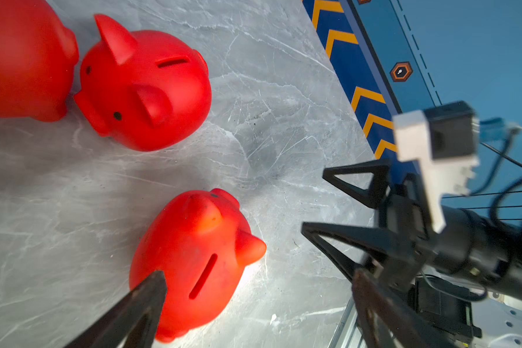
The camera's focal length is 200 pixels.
Where is the gripped red piggy bank located at x=32, y=51 relative to my fingertips, in my own frame in metres? Round it. -> 0.16 to the left / 0.10 up / 0.09 forward
